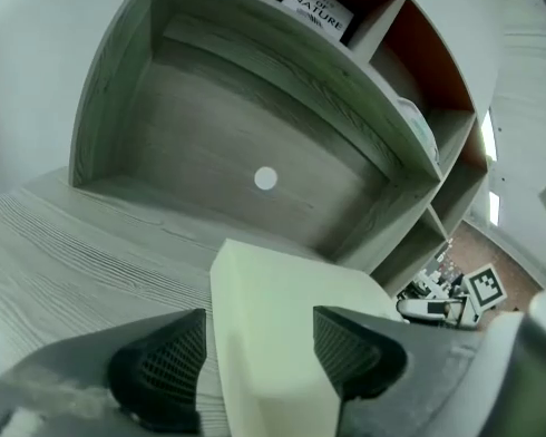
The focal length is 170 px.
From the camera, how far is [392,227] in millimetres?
365

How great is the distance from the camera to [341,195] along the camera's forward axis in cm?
41.1

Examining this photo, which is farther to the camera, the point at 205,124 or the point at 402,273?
the point at 402,273

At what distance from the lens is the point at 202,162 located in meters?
0.308

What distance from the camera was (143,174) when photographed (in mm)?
285

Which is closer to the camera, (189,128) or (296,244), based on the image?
(189,128)

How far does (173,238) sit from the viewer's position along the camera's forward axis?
0.226 m

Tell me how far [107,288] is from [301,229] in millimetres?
402

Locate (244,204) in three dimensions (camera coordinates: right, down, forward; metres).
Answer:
(-0.063, -0.031, 0.372)

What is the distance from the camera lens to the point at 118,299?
11.6cm

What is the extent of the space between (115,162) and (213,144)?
0.202m

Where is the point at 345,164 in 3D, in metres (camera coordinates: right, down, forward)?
(0.171, -0.126, 0.371)

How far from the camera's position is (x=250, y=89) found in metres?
0.262

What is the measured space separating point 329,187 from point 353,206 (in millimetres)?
101

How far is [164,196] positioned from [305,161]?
30.1 cm

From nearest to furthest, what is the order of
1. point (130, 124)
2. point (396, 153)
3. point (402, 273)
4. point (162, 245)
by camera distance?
1. point (162, 245)
2. point (130, 124)
3. point (396, 153)
4. point (402, 273)

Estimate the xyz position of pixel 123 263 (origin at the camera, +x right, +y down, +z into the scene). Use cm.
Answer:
(-16.9, 5.1, 14.5)

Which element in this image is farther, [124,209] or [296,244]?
[296,244]

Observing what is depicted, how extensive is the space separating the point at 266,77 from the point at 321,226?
0.363 metres

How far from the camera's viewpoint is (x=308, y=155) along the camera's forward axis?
1.135 feet

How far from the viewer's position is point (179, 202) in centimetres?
30.9

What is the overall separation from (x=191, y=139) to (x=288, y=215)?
270 millimetres

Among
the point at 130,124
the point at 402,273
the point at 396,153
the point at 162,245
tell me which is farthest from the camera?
the point at 402,273
